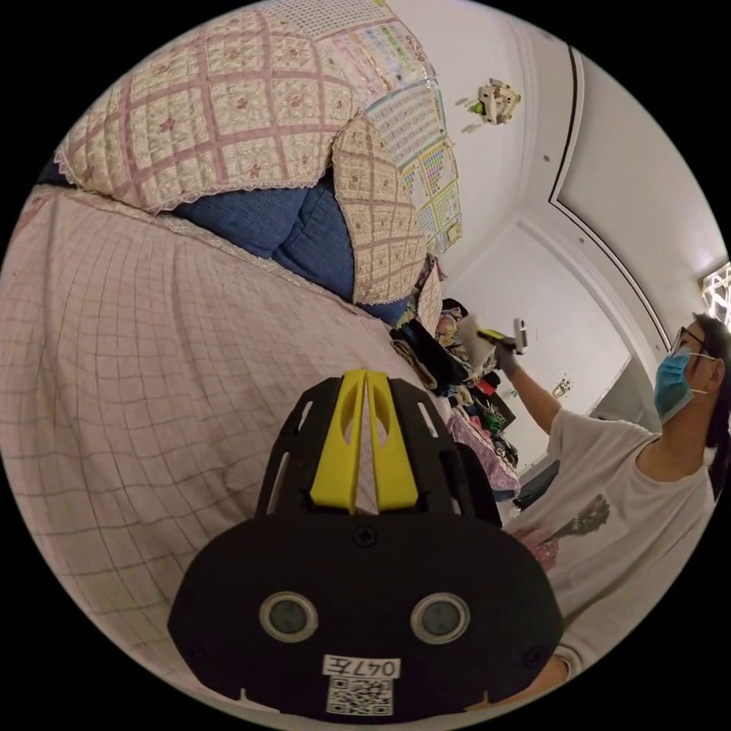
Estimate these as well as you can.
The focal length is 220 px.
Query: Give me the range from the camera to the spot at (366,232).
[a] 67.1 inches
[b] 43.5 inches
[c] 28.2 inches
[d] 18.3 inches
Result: [c]
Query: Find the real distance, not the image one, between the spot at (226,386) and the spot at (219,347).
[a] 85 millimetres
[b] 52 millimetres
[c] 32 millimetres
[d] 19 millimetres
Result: [b]
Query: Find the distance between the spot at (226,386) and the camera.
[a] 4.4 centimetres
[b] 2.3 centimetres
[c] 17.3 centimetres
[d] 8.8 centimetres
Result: [c]
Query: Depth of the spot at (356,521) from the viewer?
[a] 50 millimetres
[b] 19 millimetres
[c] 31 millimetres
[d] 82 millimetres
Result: [a]
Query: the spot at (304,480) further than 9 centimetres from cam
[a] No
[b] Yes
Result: [a]
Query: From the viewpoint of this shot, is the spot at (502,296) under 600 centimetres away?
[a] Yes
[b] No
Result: [a]
